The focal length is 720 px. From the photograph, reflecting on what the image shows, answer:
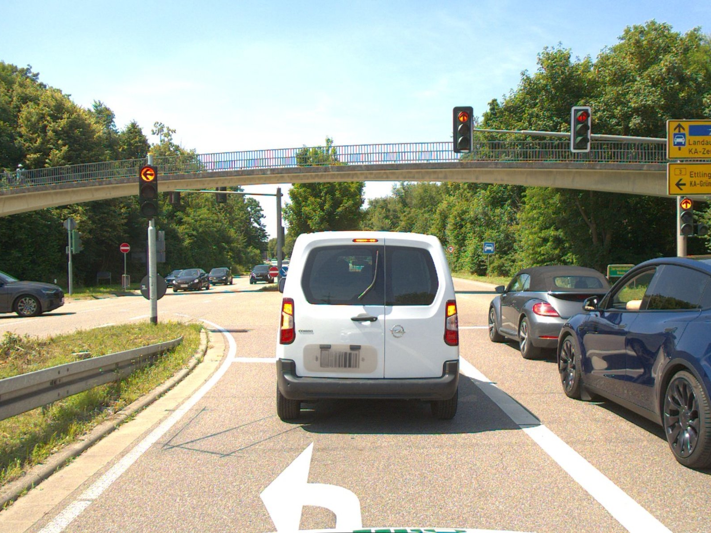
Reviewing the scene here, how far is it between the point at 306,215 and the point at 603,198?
19.1 m

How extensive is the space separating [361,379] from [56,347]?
24.9ft

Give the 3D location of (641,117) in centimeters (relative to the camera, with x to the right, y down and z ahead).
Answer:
(1451, -722, 3610)

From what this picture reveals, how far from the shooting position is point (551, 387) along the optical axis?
8996 millimetres

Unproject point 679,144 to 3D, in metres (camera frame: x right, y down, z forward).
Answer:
(10.28, -3.70, 22.56)

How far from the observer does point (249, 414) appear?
729 centimetres

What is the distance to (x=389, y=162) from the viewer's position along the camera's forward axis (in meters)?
39.5

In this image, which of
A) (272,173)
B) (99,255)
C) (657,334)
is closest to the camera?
(657,334)

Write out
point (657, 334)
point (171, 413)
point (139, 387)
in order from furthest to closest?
point (139, 387), point (171, 413), point (657, 334)

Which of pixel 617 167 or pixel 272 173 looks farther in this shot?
pixel 272 173

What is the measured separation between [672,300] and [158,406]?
5.33 metres

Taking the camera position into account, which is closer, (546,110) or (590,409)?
(590,409)

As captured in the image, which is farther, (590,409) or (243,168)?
(243,168)

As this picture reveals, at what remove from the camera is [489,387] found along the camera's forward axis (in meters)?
8.91

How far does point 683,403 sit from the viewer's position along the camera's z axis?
565cm

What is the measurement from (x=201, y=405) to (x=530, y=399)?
3707mm

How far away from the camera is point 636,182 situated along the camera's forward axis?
34.1 meters

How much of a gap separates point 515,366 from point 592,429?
4.14 m

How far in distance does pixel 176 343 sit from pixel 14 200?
3715 centimetres

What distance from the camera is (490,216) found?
57866 millimetres

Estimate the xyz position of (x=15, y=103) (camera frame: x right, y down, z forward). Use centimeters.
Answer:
(-2766, -1263, 5888)

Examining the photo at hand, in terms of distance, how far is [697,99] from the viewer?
3722 cm

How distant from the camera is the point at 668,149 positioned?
72.8 ft
